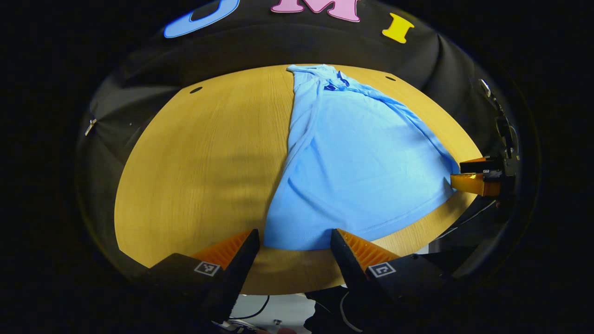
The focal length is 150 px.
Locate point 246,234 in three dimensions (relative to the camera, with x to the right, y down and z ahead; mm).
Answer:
(-46, 71, 118)

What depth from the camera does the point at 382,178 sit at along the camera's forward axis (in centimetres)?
17.1

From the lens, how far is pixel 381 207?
0.15 m

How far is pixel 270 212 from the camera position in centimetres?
14.5

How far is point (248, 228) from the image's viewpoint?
0.449 feet

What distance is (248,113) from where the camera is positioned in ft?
0.84

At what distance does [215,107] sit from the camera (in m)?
0.28

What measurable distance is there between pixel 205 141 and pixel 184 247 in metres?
0.19

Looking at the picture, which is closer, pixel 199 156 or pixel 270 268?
pixel 270 268

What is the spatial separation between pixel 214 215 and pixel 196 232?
3.6cm

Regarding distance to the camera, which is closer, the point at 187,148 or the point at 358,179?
the point at 358,179

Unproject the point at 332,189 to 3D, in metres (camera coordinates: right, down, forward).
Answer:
(0.040, 0.029, 0.162)

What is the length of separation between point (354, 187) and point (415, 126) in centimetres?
24.8

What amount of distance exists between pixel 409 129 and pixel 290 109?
0.25m

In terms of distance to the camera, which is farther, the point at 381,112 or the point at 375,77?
the point at 375,77

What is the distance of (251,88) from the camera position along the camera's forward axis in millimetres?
334

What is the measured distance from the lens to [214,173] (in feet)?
0.58

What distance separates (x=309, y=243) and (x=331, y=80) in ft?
1.33

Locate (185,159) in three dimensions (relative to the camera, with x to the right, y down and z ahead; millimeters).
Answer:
(-182, -15, 192)

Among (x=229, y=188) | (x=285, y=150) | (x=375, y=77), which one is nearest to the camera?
(x=229, y=188)

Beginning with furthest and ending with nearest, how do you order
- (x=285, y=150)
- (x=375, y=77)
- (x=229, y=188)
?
(x=375, y=77) > (x=285, y=150) > (x=229, y=188)

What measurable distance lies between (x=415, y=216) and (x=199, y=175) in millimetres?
300

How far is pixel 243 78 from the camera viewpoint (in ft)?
1.29
